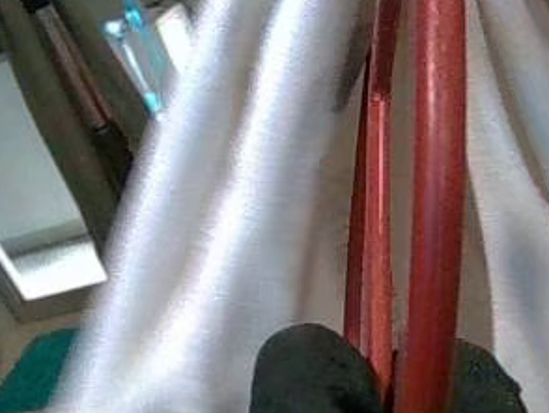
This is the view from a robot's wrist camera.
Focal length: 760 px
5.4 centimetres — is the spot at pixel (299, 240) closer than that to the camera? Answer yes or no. no
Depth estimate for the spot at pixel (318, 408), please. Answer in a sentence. From the viewpoint of this photo, the spot at pixel (318, 408) is 6.8 centimetres away.
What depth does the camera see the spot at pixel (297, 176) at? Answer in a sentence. The camera is separated from the spot at pixel (297, 176) by 12.5 centimetres.
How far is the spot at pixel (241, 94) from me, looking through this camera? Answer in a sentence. Relative to the camera, the spot at pixel (241, 94) sits at a depth of 13.0 centimetres.
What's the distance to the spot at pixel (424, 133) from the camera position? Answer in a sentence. The photo places the spot at pixel (424, 133) at a depth of 6.2 centimetres.
